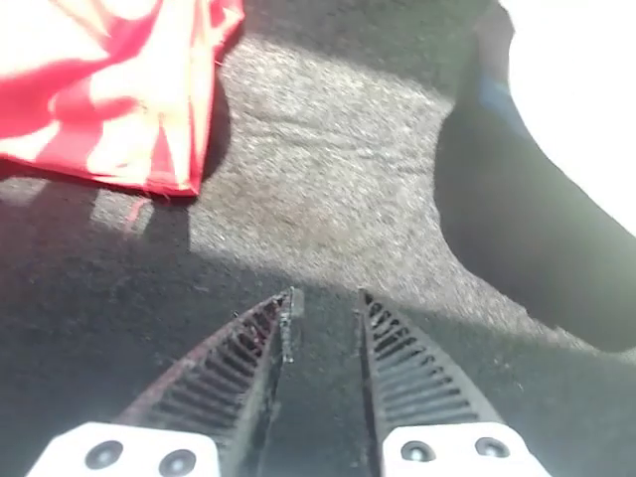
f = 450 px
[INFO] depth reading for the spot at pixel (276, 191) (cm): 20.7
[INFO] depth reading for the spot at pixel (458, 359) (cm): 20.7
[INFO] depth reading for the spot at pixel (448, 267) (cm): 21.0
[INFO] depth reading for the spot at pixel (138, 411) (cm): 8.5
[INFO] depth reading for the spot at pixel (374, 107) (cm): 21.3
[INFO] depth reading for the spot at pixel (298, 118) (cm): 21.1
